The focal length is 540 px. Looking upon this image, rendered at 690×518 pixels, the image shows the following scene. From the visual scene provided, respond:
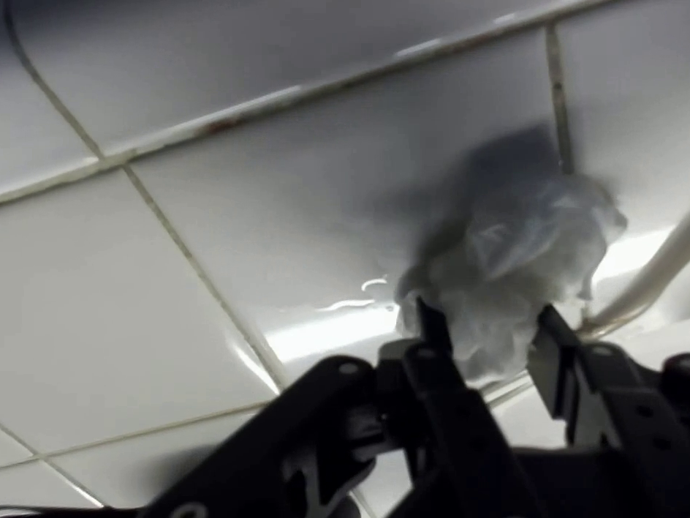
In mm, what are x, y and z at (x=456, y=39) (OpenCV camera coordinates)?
(26, -50, 122)

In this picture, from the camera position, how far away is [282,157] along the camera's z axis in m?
0.143

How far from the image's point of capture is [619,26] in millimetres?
118

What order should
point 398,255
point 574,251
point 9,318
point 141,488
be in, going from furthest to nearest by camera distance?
1. point 141,488
2. point 9,318
3. point 398,255
4. point 574,251

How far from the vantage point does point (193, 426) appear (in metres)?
0.218

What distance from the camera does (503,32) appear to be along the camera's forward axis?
0.396ft

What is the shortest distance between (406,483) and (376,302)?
0.116 m

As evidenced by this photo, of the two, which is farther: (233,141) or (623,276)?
(623,276)

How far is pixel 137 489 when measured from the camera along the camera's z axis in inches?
9.79

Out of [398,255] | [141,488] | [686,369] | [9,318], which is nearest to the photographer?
[686,369]

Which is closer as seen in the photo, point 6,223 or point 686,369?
point 686,369

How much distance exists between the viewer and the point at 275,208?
0.501 feet

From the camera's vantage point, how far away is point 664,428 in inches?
3.46

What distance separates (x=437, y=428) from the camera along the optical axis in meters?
0.091

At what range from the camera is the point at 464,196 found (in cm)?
14.8

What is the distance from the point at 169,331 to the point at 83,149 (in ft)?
0.221

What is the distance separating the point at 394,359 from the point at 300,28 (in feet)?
0.264

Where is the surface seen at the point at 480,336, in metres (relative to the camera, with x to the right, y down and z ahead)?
(0.037, 0.021, 0.143)

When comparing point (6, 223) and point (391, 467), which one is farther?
point (391, 467)

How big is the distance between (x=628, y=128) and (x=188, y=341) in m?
0.151

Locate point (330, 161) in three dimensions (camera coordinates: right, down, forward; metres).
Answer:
(-0.004, -0.026, 0.143)

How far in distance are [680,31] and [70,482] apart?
11.00 inches
